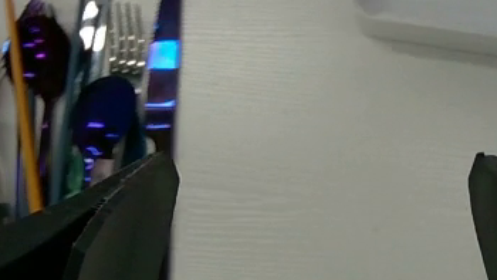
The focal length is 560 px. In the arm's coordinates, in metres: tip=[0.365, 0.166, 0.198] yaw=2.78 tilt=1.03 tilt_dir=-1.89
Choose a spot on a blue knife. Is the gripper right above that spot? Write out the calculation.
Blue knife: pixel (165, 63)
Spot straight below the gripper: (350, 177)
Gap right in the picture ≈ -0.118 m
Gap up in the picture ≈ 0.073 m
Picture right, in the arm's axes = (cos(yaw), sin(yaw)) = (cos(2.78), sin(2.78)) = (-0.935, 0.354)
Picture up, in the arm's axes = (-sin(yaw), cos(yaw)) = (-0.354, -0.935)
Move = gap right × picture right + gap up × picture up = -0.118 × (-0.935, 0.354) + 0.073 × (-0.354, -0.935) = (0.084, -0.110) m
New position = tip + move = (0.365, 0.166) + (0.084, -0.110) = (0.449, 0.056) m
Distance to move = √(0.084² + (-0.110)²) = 0.138 m
Lined up (within 0.02 m)? 0.138 ≥ 0.02, so no
